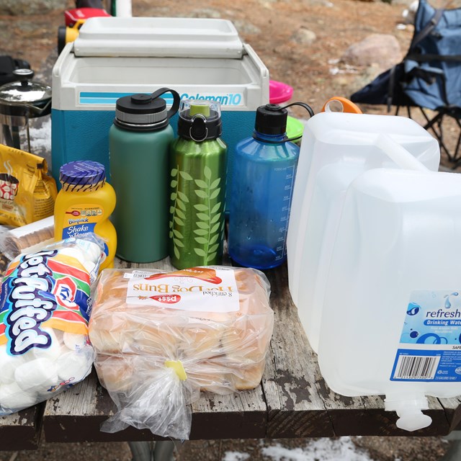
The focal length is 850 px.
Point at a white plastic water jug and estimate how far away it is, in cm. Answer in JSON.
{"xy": [330, 186], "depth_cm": 118.0}
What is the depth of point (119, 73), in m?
1.582
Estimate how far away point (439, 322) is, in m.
1.085
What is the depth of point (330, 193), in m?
1.175
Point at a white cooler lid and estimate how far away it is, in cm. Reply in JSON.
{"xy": [158, 37], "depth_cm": 157.9}
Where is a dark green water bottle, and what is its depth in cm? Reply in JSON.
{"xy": [142, 174], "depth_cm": 131.2}
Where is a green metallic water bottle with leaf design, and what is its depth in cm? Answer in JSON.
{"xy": [197, 186], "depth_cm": 129.9}
